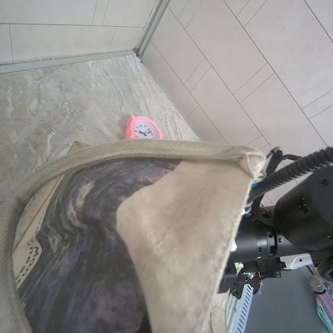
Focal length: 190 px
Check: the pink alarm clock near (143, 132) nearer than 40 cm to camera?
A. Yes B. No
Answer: B
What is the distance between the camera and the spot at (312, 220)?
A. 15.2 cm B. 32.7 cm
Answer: A
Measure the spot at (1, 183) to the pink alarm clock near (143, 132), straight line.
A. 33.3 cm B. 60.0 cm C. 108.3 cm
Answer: A
